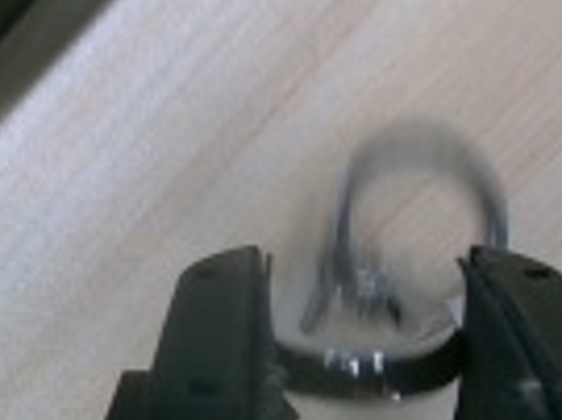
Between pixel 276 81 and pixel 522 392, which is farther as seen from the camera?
pixel 276 81

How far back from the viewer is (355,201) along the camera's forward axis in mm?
147

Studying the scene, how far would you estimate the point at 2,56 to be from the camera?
139 millimetres

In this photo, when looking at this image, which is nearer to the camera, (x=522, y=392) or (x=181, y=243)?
(x=522, y=392)

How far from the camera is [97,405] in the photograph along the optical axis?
14.2 centimetres

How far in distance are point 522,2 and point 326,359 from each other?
0.073 meters

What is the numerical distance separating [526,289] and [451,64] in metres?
0.061

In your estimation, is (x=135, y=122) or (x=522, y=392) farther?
(x=135, y=122)

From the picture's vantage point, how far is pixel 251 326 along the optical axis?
90 millimetres

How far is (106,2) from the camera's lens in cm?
14.1

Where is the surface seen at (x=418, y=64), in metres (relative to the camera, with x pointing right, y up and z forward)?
(0.022, 0.023, 0.147)

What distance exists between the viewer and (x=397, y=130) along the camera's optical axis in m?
0.147

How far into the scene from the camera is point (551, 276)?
10.1 centimetres

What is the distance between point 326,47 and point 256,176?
2.3cm

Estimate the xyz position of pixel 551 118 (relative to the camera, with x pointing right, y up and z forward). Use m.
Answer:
(0.045, 0.015, 0.150)

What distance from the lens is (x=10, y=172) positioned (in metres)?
0.139
